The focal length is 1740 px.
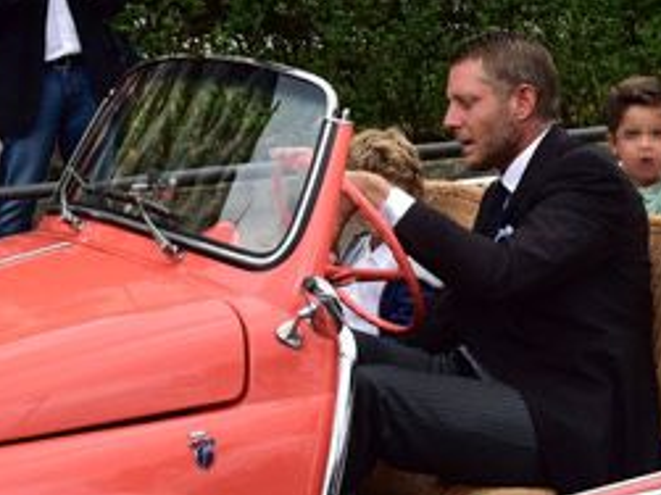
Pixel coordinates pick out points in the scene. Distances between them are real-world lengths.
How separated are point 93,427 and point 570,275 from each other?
47.7 inches

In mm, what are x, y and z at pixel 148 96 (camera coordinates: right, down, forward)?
(-437, -362, 4217)

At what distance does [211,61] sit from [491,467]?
1157mm

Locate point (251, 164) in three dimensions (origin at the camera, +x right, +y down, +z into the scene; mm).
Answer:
(-171, -178, 3781)

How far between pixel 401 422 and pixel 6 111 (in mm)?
4367

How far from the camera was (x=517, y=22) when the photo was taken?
40.3ft

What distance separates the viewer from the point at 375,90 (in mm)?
11638

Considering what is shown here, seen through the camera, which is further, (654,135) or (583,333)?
(654,135)

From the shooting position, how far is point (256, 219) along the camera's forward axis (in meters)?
3.70

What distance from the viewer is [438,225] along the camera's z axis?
3.73m

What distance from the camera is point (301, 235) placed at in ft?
11.8

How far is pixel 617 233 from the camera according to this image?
12.9 feet

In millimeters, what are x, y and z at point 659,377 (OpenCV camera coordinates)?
(776, 307, 4100)

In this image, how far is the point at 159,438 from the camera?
3262 mm

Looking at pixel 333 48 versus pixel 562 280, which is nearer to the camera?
pixel 562 280

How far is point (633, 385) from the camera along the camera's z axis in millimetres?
3944

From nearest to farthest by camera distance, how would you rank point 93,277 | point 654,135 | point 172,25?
point 93,277
point 654,135
point 172,25

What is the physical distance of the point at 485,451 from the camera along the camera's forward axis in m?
3.77

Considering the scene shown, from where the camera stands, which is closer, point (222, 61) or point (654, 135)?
point (222, 61)

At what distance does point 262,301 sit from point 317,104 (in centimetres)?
48

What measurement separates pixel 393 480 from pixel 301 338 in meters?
0.59

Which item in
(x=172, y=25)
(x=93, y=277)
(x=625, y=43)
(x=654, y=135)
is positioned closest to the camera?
(x=93, y=277)

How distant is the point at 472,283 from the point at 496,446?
36cm
